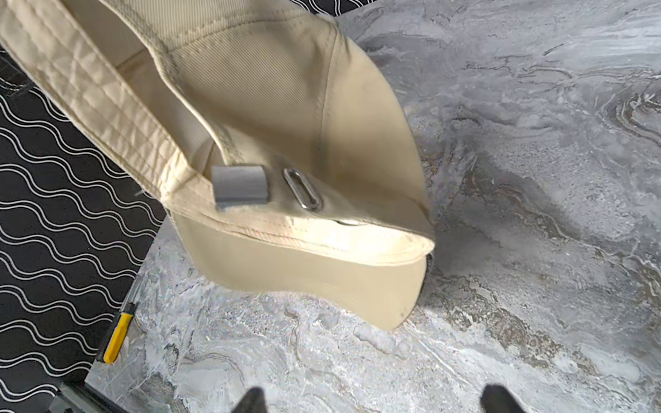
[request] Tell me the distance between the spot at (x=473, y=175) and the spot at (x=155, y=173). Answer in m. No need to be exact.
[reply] 0.31
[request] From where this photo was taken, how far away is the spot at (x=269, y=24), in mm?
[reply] 212
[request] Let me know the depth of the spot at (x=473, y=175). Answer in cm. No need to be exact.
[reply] 40
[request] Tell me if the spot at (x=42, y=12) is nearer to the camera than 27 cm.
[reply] Yep.
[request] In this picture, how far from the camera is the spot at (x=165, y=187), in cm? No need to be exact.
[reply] 21
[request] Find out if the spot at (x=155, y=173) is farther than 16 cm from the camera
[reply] Yep.
